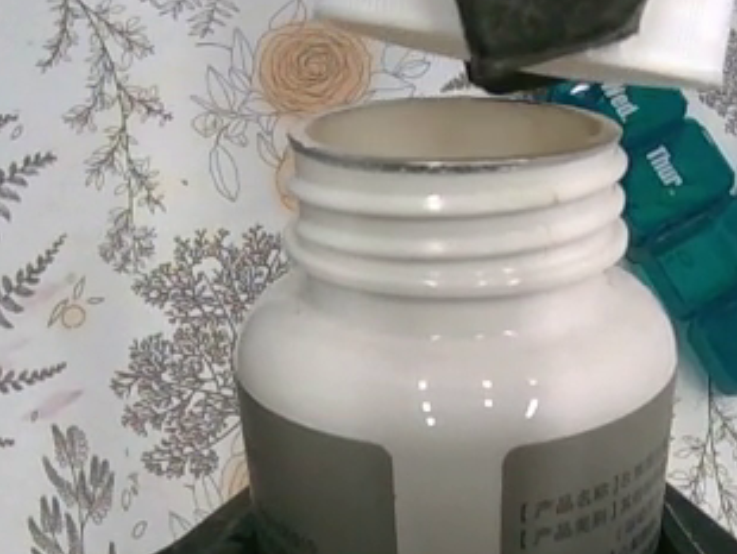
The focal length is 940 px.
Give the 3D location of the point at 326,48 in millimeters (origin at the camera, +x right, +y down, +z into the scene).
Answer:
(-13, -79, 338)

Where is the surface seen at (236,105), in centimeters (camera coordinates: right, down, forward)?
(-4.4, -5.7, 33.1)

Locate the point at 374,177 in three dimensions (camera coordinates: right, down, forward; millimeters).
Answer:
(1, -9, 88)

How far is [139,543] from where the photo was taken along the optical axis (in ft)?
0.936

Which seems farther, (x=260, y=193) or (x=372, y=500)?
(x=260, y=193)

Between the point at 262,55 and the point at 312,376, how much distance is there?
261 millimetres

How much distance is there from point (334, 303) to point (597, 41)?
1.45 inches

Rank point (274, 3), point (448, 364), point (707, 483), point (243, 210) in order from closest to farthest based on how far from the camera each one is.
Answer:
point (448, 364) → point (707, 483) → point (243, 210) → point (274, 3)

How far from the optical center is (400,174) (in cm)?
8.7

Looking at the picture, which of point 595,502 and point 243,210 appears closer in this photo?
point 595,502

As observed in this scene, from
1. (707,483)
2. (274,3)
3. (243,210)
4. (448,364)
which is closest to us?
(448,364)

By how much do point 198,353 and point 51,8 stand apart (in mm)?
135

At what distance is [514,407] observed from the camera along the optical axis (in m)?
0.087

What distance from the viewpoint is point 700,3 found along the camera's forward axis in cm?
8.1

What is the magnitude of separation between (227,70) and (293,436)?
260 mm

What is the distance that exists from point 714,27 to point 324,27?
27.0 cm

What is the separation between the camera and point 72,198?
322 mm

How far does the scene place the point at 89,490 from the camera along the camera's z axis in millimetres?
291

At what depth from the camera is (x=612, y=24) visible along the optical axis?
0.232 ft

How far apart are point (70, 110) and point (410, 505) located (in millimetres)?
275

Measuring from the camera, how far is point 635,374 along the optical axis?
0.305ft

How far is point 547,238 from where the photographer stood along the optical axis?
0.289 ft

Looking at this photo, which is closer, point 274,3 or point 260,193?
point 260,193
